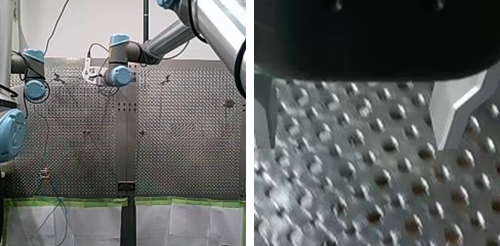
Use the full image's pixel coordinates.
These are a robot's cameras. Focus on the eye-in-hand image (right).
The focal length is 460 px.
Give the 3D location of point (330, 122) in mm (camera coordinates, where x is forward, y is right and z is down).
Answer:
(273, -27, 0)

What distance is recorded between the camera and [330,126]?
27.2 cm

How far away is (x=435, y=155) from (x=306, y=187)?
0.07 m

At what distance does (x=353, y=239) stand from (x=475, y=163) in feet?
0.25

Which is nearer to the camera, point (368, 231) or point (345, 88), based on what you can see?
point (368, 231)

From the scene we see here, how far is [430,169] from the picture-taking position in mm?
257

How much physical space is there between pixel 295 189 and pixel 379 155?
0.05 m

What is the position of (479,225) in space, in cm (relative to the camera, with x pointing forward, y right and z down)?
(24.4, 5.1, 5.2)

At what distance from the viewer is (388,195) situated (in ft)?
0.83

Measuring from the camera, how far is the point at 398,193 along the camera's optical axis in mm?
253

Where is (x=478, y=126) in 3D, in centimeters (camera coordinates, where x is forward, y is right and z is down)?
(26.5, 5.5, 0.2)

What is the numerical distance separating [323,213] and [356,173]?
29 mm

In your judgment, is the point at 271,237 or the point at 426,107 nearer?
the point at 271,237

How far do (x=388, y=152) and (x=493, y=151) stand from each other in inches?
2.19

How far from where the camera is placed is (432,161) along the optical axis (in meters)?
0.26

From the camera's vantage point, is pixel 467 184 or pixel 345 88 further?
pixel 345 88

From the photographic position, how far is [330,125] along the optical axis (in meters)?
0.27

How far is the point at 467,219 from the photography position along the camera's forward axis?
245 millimetres

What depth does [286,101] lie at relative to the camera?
28.2 centimetres

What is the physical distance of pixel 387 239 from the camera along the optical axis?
0.802 feet

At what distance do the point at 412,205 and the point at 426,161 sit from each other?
26 mm
